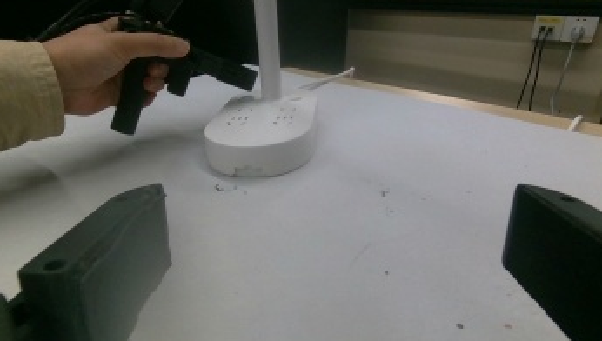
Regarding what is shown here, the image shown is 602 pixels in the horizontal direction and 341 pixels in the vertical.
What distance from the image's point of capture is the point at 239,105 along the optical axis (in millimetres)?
400

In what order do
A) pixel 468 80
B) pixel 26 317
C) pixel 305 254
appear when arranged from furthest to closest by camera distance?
pixel 468 80 > pixel 305 254 > pixel 26 317

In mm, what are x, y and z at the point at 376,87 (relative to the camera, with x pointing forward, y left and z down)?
(610, -122, -133)

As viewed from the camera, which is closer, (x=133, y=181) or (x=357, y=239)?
(x=357, y=239)

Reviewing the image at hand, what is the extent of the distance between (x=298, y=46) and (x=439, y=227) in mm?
907

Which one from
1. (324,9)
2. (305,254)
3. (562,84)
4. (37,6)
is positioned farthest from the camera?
(562,84)

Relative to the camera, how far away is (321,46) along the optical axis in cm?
115.0

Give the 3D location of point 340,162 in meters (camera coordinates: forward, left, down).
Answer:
(0.334, -0.035, -0.007)

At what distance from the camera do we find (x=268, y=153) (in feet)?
1.004

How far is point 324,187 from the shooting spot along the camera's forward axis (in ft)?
0.979

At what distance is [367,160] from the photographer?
1.096 feet

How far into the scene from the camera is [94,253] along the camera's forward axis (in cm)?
6.2

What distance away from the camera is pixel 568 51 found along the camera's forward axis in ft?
3.965

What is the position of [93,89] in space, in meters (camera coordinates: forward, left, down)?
(0.337, 0.186, -0.072)

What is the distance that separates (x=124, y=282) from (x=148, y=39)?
30.9cm

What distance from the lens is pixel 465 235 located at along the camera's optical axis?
0.236 meters

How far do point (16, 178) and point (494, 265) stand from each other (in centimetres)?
38.7

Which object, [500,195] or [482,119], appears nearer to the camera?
[500,195]

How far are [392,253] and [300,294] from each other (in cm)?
6.3

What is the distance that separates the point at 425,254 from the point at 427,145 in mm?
161

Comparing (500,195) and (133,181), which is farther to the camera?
(133,181)

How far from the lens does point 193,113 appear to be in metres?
0.474

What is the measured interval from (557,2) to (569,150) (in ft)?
3.668
